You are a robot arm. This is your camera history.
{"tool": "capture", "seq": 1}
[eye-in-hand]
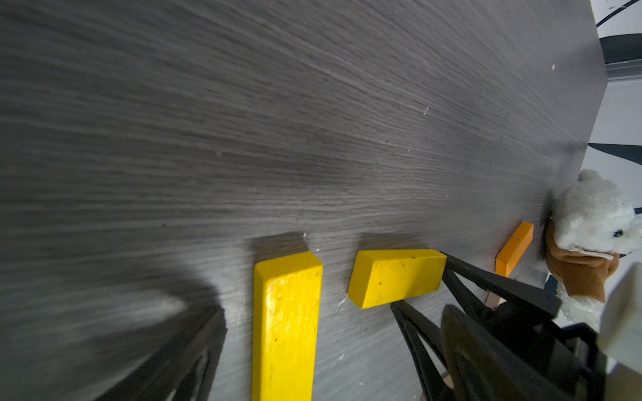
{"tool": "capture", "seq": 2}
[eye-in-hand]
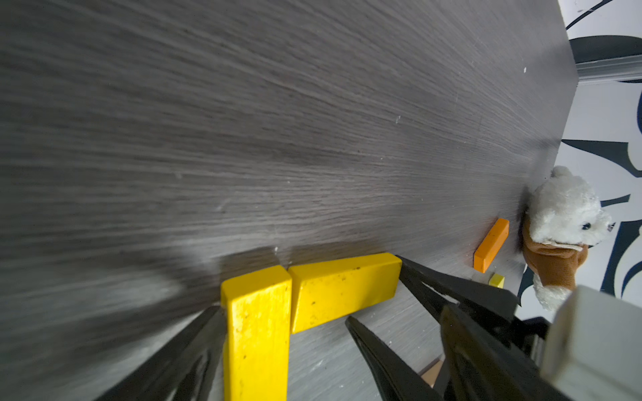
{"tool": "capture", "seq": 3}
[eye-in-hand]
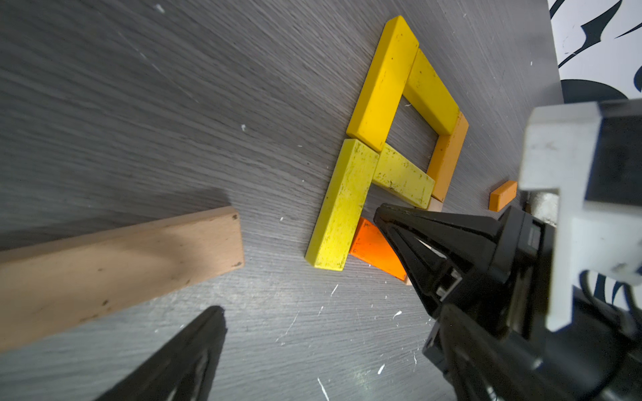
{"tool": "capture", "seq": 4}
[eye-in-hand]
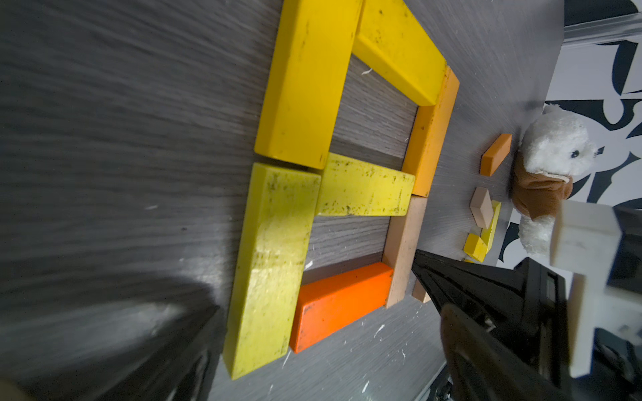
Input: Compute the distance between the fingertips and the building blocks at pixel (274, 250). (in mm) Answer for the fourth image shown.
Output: 35 millimeters.
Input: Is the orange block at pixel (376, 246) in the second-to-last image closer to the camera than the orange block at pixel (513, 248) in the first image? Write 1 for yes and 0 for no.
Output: 1
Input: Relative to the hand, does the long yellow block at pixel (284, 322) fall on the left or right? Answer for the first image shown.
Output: Left.
